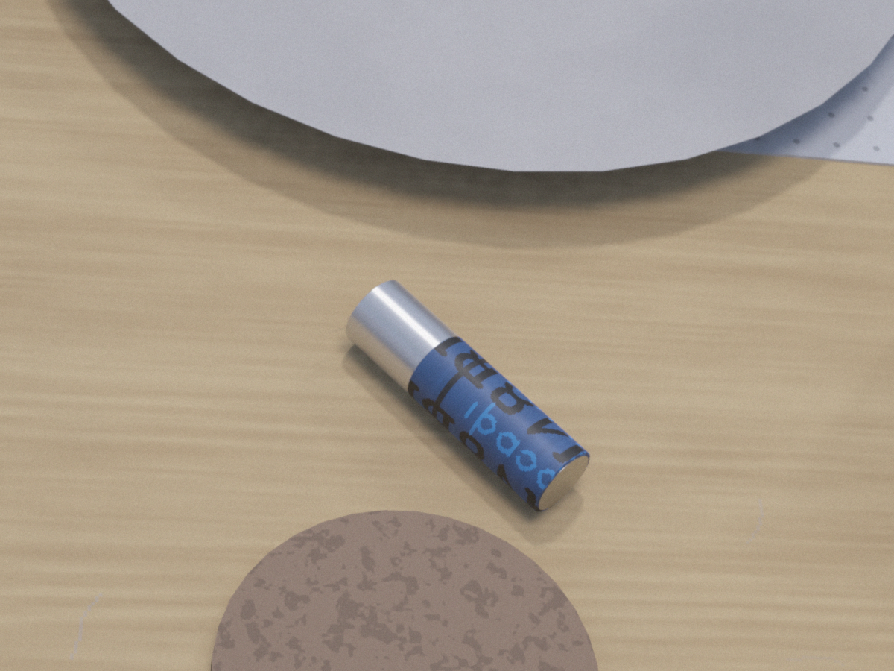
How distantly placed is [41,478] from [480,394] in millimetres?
102

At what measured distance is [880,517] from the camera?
1.704 ft

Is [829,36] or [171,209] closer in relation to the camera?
[171,209]

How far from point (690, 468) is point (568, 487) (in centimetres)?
3.4

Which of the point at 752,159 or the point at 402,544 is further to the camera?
the point at 752,159

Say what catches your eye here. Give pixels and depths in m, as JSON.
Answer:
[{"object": "battery", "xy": [467, 395], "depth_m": 0.502}]

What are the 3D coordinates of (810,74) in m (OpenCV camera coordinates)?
(0.098, -0.070, 0.584)

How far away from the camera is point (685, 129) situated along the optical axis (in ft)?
1.852

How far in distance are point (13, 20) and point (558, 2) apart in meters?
0.150

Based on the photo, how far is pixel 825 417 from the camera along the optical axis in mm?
536

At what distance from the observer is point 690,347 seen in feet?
1.782

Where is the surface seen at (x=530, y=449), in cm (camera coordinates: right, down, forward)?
(1.9, 2.6, 49.5)

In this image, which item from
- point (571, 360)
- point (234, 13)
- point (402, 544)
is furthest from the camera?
point (234, 13)

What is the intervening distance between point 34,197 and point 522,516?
0.485 ft

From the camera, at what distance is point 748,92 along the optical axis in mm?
578

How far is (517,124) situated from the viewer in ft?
1.838

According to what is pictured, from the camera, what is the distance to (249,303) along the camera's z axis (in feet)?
1.742

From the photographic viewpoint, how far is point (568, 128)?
561 millimetres
